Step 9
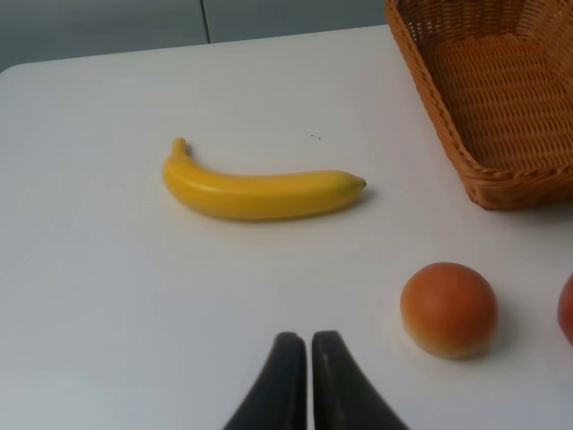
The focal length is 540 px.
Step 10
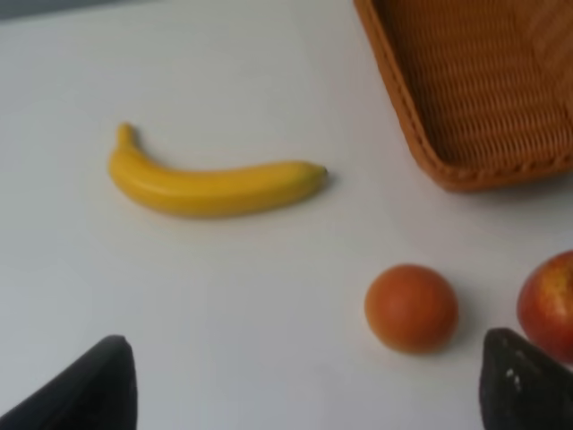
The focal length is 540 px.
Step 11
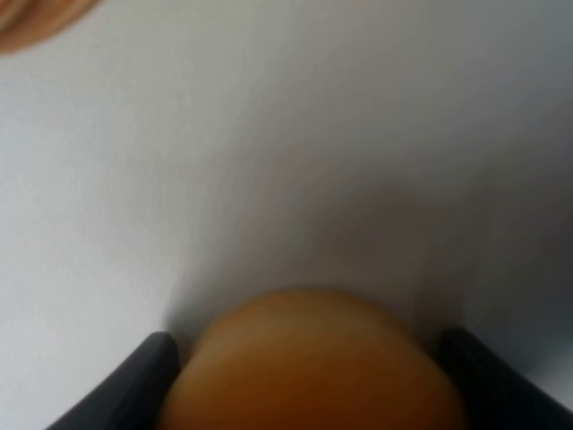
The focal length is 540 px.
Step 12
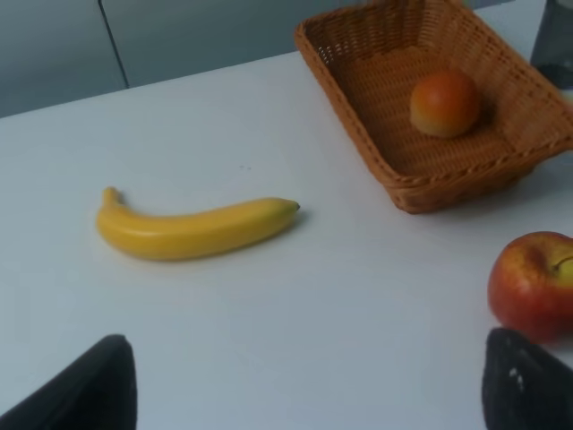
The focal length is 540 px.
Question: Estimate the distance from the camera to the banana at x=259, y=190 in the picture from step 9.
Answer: 18.0 inches.

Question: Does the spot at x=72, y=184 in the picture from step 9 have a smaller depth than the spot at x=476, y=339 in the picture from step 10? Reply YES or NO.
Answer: NO.

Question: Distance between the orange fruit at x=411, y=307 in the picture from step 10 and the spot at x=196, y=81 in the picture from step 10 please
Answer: 11.8 inches.

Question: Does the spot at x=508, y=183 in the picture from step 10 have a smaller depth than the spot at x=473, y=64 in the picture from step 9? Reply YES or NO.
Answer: YES.

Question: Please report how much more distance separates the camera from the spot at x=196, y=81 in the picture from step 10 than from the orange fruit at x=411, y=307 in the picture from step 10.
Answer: 6.0 inches.

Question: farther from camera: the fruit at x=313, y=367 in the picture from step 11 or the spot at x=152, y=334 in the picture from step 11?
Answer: The spot at x=152, y=334 in the picture from step 11.

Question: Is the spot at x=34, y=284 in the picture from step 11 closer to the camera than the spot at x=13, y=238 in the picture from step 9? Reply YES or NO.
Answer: YES.

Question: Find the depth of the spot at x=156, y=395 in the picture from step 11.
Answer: 4.2 inches.

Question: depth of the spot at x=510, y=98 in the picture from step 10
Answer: 19.5 inches.

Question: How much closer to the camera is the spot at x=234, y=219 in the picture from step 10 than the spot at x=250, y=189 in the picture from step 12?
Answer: 3.2 inches.

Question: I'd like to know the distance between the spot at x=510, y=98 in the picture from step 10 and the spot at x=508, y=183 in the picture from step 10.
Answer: 5.1 inches.

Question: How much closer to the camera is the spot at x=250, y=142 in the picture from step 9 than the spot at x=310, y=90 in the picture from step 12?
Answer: 3.9 inches.

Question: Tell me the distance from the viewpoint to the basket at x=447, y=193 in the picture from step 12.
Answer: 18.3 inches.

